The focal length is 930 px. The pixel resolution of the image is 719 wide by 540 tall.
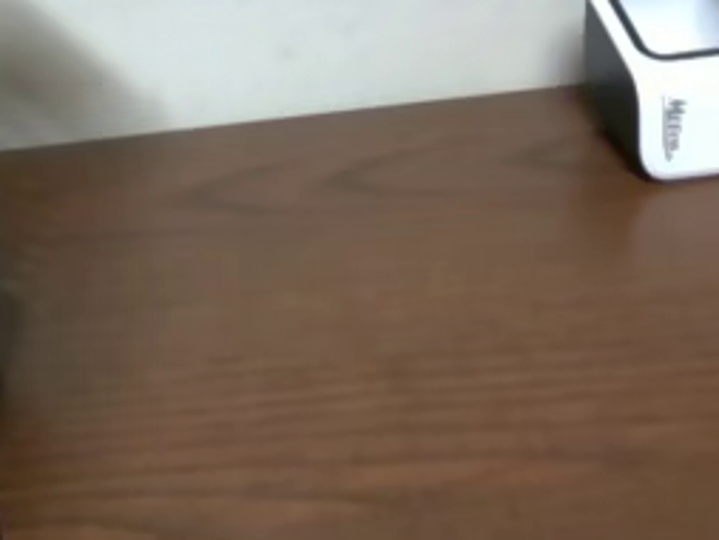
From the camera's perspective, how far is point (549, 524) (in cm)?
31.4

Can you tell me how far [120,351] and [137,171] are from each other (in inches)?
7.20

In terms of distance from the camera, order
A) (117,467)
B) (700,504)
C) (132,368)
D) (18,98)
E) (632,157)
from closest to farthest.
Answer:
(700,504), (117,467), (132,368), (632,157), (18,98)

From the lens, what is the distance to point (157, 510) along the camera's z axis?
33.3 cm

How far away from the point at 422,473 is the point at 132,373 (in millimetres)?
139

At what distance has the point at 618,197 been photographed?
0.495 meters

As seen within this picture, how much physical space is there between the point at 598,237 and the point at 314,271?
14.4 centimetres

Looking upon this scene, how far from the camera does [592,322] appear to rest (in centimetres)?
40.4

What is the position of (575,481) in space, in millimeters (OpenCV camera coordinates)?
(77, 75, 328)

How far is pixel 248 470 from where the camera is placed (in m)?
0.346

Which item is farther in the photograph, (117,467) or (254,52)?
(254,52)

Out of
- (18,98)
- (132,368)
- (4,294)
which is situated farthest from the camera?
(18,98)

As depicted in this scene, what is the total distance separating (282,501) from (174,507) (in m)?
0.039

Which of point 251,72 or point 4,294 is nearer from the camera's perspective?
point 4,294

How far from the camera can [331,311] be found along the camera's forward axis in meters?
0.428

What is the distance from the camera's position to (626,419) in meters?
0.352

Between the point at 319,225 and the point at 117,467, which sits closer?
the point at 117,467

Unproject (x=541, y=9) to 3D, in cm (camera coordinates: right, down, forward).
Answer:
(12.1, -17.3, 60.4)

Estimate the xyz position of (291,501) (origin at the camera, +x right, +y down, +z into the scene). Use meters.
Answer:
(-0.024, 0.082, 0.332)

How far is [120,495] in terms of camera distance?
1.116 ft

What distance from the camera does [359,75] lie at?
2.011 feet

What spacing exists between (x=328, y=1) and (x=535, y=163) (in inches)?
6.79

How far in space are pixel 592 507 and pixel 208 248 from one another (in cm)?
24.5
